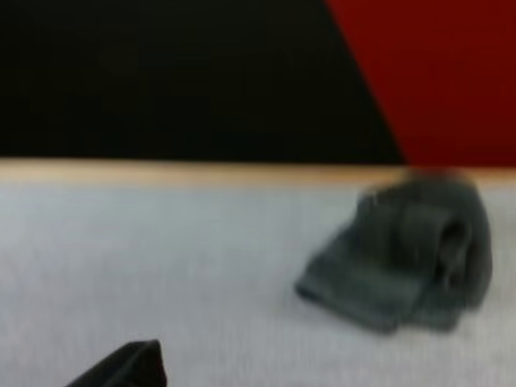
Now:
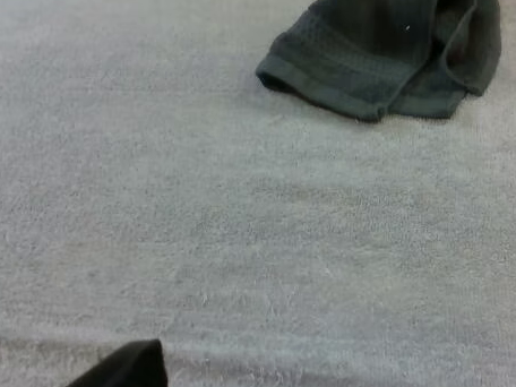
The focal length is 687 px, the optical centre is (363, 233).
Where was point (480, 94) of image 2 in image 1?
[476, 310]
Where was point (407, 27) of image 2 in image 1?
[417, 254]
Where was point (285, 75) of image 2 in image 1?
[317, 289]
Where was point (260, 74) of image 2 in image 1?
[296, 287]
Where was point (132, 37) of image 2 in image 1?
[189, 249]
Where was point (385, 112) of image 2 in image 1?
[399, 325]
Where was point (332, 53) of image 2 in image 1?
[355, 271]
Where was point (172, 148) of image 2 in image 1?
[224, 354]
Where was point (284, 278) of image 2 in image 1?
out of view
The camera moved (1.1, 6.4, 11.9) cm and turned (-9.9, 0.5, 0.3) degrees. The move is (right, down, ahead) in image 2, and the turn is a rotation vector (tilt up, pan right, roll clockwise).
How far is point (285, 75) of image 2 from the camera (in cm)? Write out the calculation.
In image 1: (317, 289)
Lens distortion: small
Without the rotation = (317, 289) rotated by (9.9, -0.5, -0.3) degrees = (311, 170)
Disparity in y = 170 - 75 = 95 px
Pixels from centre = 170 - 233 = -63 px
Depth = (focal length * move down - pixels from centre * move ahead) / disparity = (687 * 6.4 - (-63) * 11.9) / 95 = (4396.8 - (-749.7)) / 95 = 5146.5 / 95 = 54.2 cm
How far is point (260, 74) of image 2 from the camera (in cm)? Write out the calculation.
In image 1: (296, 287)
Lens distortion: small
Without the rotation = (296, 287) rotated by (9.9, -0.5, -0.3) degrees = (290, 168)
Disparity in y = 168 - 74 = 94 px
Pixels from centre = 168 - 233 = -65 px
Depth = (focal length * move down - pixels from centre * move ahead) / disparity = (687 * 6.4 - (-65) * 11.9) / 94 = (4396.8 - (-773.5)) / 94 = 5170.3 / 94 = 55.0 cm
